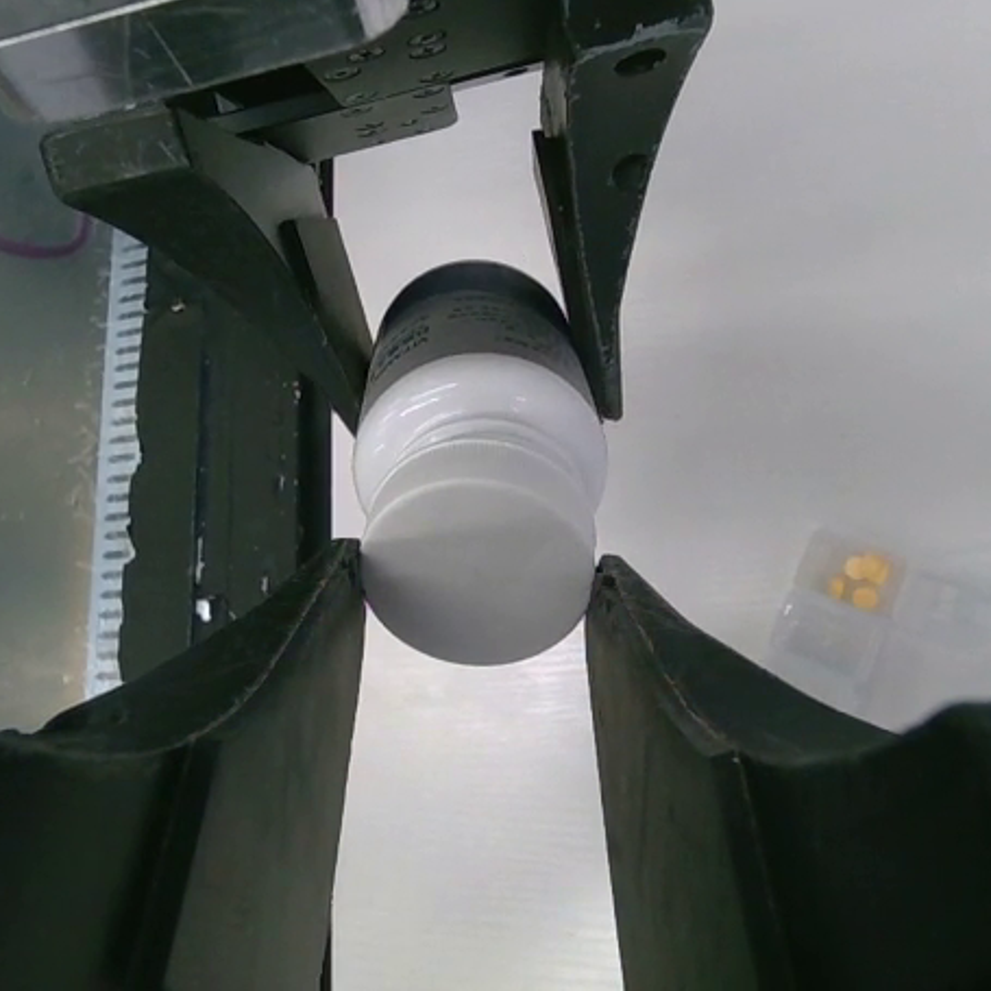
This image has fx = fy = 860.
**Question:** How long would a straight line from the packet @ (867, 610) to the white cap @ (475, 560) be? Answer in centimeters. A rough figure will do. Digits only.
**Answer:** 28

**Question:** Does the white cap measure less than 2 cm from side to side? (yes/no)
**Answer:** no

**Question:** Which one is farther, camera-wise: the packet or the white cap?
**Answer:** packet

